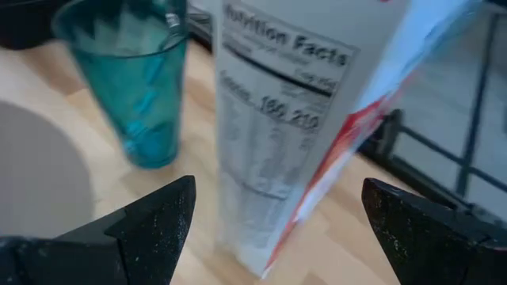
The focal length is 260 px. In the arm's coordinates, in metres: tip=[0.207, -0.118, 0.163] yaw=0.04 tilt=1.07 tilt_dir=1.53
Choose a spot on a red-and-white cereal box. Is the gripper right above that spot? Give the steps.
Red-and-white cereal box: pixel (293, 119)
Going straight down, the gripper lands at: (241, 282)
Gap right in the image ≈ -0.003 m
Gap up in the image ≈ 0.009 m
Image right, in the arm's axes = (cos(yaw), sin(yaw)) = (cos(0.04), sin(0.04)) = (0.999, 0.040)
Image up, in the arm's axes = (-sin(yaw), cos(yaw)) = (-0.040, 0.999)
Move = gap right × image right + gap up × image up = -0.003 × (0.999, 0.040) + 0.009 × (-0.040, 0.999) = (-0.003, 0.009) m
Goal = tip + move = (0.207, -0.118) + (-0.003, 0.009) = (0.204, -0.109) m
Distance to move = √((-0.003)² + 0.009²) = 0.009 m
Lined up (within 0.02 m)? 0.009 < 0.02, so yes
